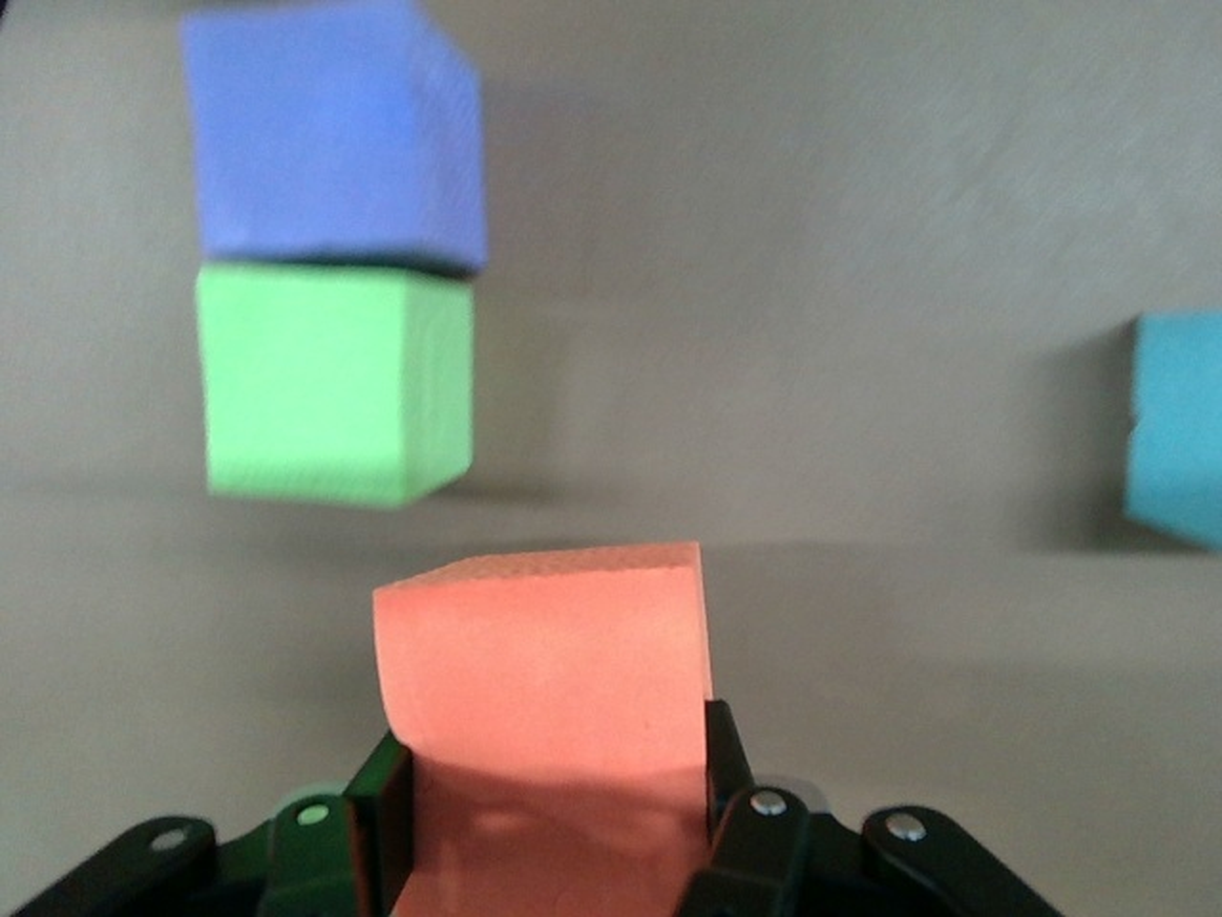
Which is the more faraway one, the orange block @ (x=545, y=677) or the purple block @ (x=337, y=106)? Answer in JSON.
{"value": "purple block"}
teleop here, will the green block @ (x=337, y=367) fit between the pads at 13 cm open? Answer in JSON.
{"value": true}
